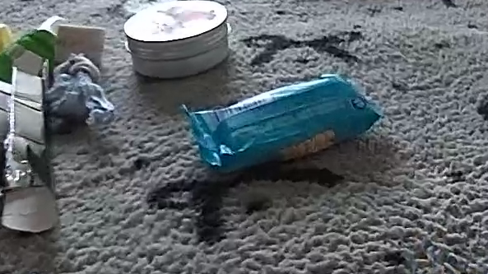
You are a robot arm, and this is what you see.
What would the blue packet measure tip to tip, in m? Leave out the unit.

0.092

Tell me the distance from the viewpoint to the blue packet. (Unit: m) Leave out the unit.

0.240

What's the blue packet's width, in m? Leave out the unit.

0.036

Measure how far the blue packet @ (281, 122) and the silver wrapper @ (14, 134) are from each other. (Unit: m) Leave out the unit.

0.137

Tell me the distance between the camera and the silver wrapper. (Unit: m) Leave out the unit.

0.241

